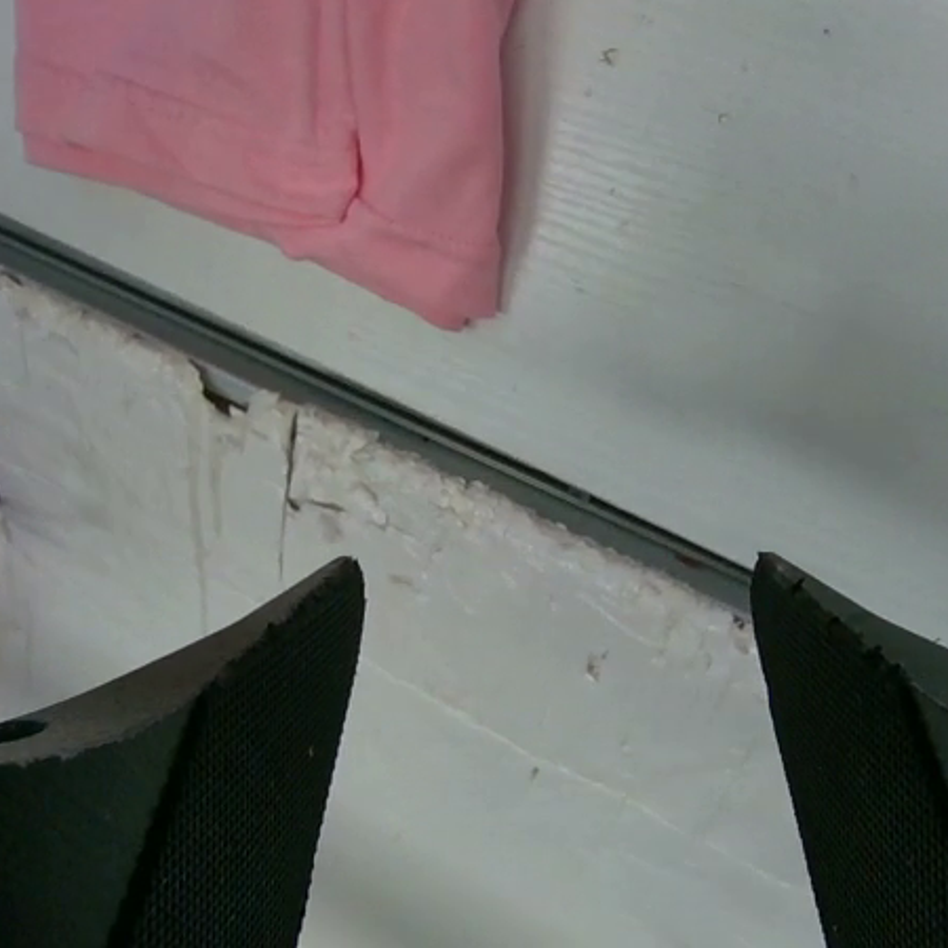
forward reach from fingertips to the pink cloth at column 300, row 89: 134 millimetres
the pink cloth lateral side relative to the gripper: left
